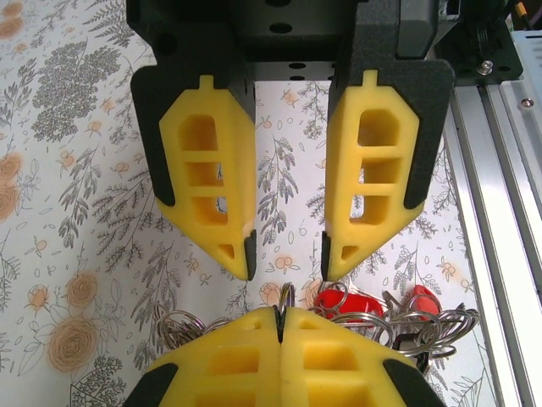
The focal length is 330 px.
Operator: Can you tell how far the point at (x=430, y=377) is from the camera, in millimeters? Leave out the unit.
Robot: 222
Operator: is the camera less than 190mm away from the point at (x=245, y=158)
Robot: yes
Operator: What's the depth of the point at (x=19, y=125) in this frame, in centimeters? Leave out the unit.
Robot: 36.7
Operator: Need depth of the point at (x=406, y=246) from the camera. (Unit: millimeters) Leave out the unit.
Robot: 262
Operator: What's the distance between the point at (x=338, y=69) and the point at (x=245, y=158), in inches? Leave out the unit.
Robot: 1.6
